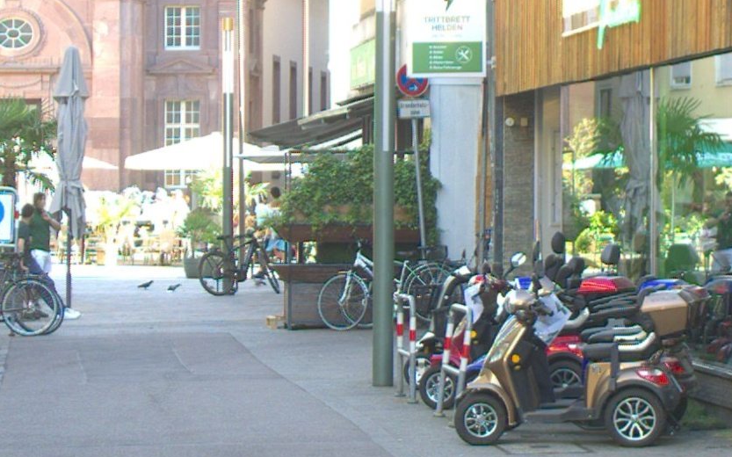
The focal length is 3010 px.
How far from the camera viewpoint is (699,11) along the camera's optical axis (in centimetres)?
2233

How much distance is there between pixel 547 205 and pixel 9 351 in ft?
21.6

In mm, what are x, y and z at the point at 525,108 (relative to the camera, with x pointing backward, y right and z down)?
(-31333, 1651, -1230)

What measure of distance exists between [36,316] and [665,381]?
17.7 m

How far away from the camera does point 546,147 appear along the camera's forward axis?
31214 millimetres

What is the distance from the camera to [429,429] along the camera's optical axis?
21.4 meters

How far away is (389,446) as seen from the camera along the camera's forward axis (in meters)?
19.8

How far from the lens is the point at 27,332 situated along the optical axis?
36.7m

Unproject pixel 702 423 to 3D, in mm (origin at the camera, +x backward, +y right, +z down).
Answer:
(-20446, 2268, 1305)

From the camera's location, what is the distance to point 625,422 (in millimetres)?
19771

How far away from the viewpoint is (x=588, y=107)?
3099 centimetres

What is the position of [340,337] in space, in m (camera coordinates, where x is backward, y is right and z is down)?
(-34.39, -0.29, 1.24)

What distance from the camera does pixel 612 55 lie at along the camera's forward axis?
85.0 ft

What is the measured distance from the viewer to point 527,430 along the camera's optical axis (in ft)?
65.5
